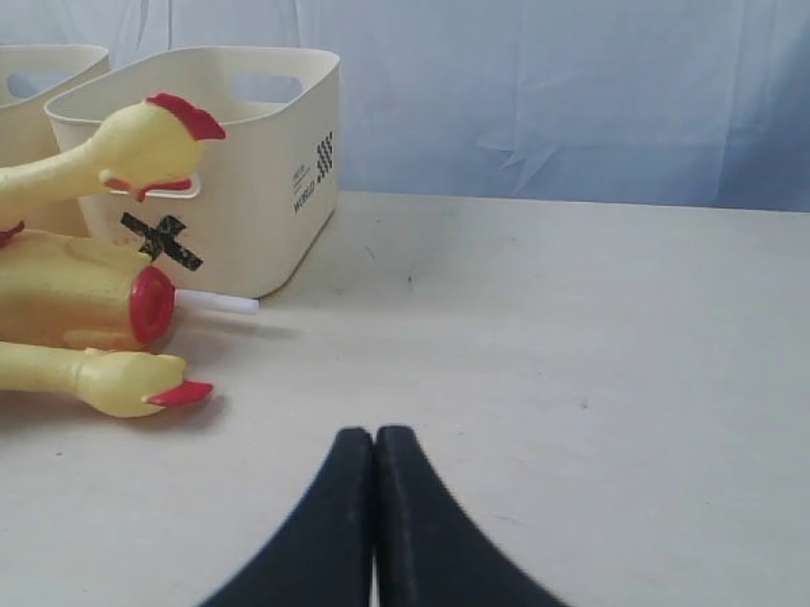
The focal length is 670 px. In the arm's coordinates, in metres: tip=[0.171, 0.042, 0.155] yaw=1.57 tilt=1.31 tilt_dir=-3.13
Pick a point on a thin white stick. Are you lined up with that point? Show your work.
Thin white stick: at (188, 298)
Going straight down, the gripper lands: below the image
Offset right in the image ≈ -0.140 m
Offset up in the image ≈ 0.332 m
Image right, in the arm's axes = (cos(yaw), sin(yaw)) = (cos(1.57), sin(1.57)) = (0.001, 1.000)
Image up, in the arm's axes = (-sin(yaw), cos(yaw)) = (-1.000, 0.001)
Move = offset right × image right + offset up × image up = -0.140 × (0.001, 1.000) + 0.332 × (-1.000, 0.001) = (-0.332, -0.140) m
Goal = tip + move = (0.171, 0.042) + (-0.332, -0.140) = (-0.161, -0.098) m
Length of the move = √((-0.332)² + (-0.140)²) = 0.360 m
Lined up (within 0.02 m)? 0.360 ≥ 0.02, so no
